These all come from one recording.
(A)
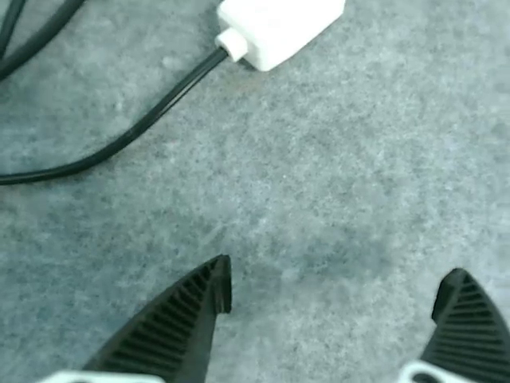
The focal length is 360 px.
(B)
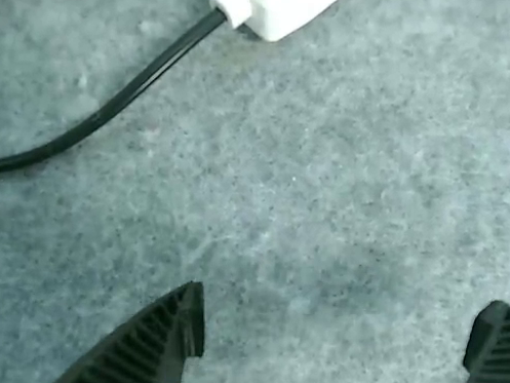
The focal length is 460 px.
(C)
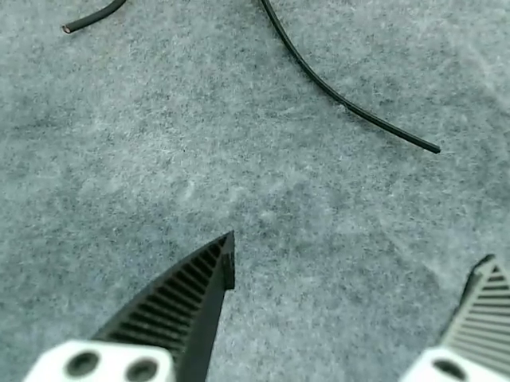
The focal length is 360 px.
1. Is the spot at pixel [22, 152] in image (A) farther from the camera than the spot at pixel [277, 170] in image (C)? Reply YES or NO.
NO
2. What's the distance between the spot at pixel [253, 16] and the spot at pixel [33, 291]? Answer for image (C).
0.18 m
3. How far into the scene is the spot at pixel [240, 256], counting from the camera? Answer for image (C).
0.17 m
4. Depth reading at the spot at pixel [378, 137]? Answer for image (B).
0.15 m
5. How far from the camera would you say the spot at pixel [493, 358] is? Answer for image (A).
0.08 m
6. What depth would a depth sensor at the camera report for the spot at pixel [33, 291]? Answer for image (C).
0.18 m
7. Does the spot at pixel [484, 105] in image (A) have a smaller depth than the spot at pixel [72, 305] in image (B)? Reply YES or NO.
NO
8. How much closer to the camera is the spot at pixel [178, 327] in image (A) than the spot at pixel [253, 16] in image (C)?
0.11 m
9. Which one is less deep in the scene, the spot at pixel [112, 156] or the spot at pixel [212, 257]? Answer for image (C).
the spot at pixel [212, 257]
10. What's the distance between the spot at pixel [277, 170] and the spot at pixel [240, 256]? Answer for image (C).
0.05 m
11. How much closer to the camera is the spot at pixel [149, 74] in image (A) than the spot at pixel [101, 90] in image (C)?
0.05 m
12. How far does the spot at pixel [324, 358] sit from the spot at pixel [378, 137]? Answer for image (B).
0.07 m
